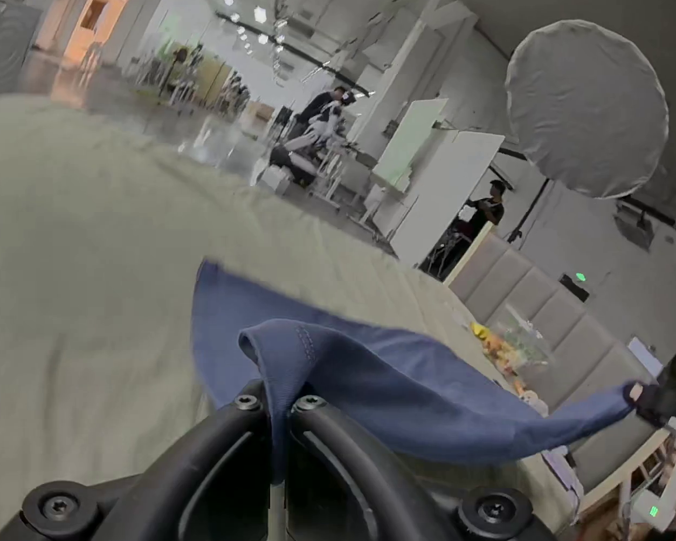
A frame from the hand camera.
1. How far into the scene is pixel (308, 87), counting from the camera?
6340 mm.
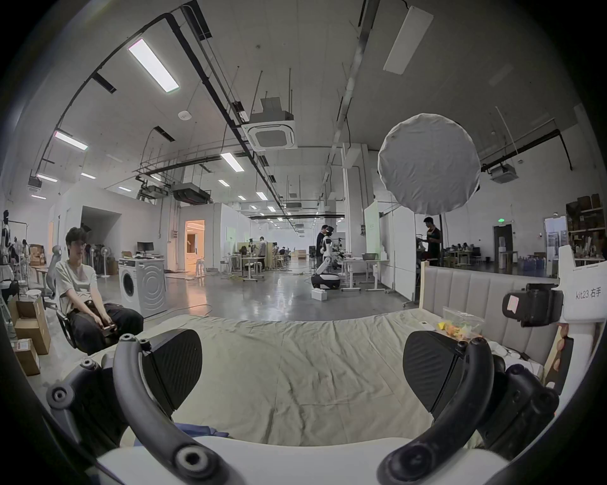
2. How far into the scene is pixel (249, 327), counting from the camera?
1076 mm.
